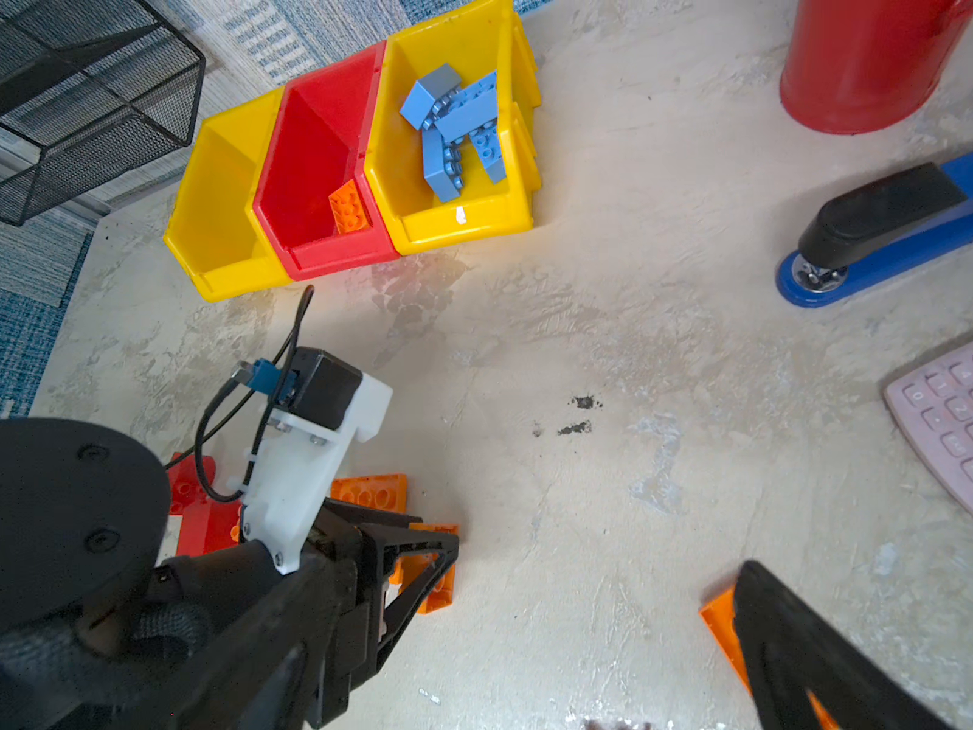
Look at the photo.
What's the approach distance from the fingertips to the red bin at x=870, y=52?
[A] 0.115 metres [B] 0.215 metres
B
The red bin at x=870, y=52: left or right of the hand?
[A] right [B] left
A
Forward gap along the gripper's pointing direction between gripper tips and the yellow bin at x=477, y=39?
[A] 0.227 metres [B] 0.368 metres
B
how far is the blue stapler off the gripper centerline, left or right?
[A] 0.172 metres left [B] 0.172 metres right
B
What's the lateral misalignment of the yellow bin at x=477, y=39 relative to the jaws?
[A] 0.043 metres right [B] 0.043 metres left
B
Estimate how much forward motion is left before the fingertips come level with the blue stapler.
[A] 0.141 metres [B] 0.040 metres [C] 0.075 metres [D] 0.021 metres
A
